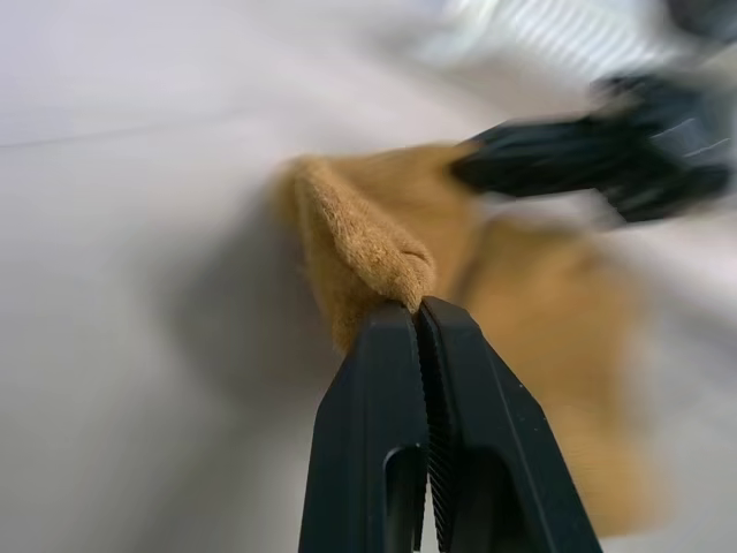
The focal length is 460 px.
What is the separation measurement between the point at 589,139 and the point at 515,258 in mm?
59

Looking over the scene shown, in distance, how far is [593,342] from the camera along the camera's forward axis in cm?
19.9

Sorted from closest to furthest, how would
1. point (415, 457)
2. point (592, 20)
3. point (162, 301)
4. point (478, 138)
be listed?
1. point (415, 457)
2. point (162, 301)
3. point (478, 138)
4. point (592, 20)

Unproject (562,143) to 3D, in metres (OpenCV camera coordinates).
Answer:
(0.079, -0.055, 0.185)

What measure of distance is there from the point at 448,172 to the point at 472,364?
0.143 metres

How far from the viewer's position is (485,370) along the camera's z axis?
0.069 metres

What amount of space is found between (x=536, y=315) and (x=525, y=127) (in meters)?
0.081

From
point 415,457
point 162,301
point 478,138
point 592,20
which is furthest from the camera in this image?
point 592,20

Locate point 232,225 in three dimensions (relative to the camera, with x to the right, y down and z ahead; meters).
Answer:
(-0.053, -0.021, 0.181)

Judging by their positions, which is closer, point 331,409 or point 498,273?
point 331,409

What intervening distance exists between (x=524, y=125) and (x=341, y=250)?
0.137 meters

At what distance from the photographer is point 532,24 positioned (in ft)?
1.134

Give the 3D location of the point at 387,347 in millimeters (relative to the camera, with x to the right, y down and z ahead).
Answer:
(3, 11, 72)

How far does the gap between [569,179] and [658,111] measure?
38mm

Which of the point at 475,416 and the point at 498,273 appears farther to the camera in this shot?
the point at 498,273

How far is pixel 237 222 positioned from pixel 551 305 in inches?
5.46

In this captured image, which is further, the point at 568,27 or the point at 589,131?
the point at 568,27

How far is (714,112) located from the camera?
173 mm

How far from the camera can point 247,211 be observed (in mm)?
189

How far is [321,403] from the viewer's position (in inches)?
2.60

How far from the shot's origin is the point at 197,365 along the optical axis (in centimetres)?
13.2

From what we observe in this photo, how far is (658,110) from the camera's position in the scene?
0.168 metres

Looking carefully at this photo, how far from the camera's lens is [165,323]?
5.50 inches
